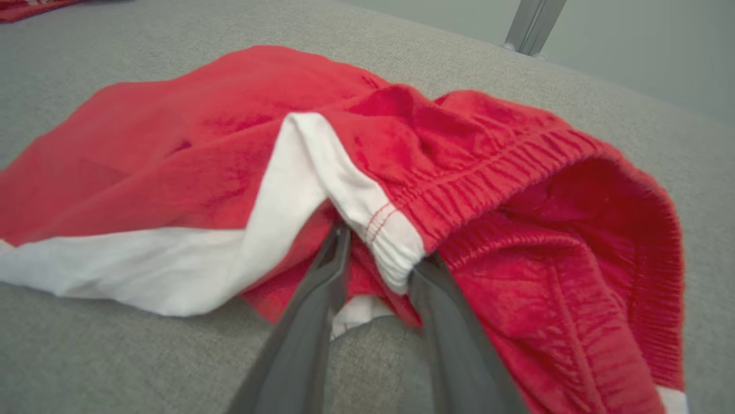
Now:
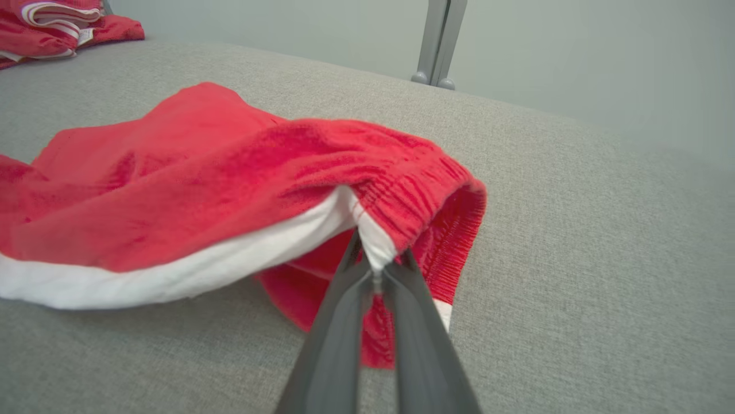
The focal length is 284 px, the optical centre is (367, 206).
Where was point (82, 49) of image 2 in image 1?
out of view
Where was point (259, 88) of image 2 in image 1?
[356, 49]
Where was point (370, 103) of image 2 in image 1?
[495, 79]
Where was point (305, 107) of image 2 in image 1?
[417, 78]
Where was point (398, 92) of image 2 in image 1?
[523, 69]
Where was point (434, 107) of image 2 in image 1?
[574, 92]
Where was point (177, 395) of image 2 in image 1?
out of view
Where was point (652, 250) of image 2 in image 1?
out of view
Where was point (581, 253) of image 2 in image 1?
out of view
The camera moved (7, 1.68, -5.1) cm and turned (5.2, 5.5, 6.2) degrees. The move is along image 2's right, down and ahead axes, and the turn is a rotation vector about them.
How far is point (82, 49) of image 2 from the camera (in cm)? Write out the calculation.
In image 1: out of view, so can't triangulate
Depth by eye ≈ 36.1 cm
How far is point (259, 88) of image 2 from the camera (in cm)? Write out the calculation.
In image 1: (356, 49)
Lens distortion: small
With the camera's turn undone = (356, 49) rotated by (-5.2, -5.5, -6.2) degrees = (315, 83)
Disparity in x = 315 − 259 = 56 px
Pixels from centre = 315 − 367 = -52 px
Depth = (focal length × move right − pixels from centre × move ahead) / disparity = (284 × 7 − (-52) × (-5.1)) / 56 = (1988 − 265.2) / 56 = 1722.8 / 56 = 30.8 cm
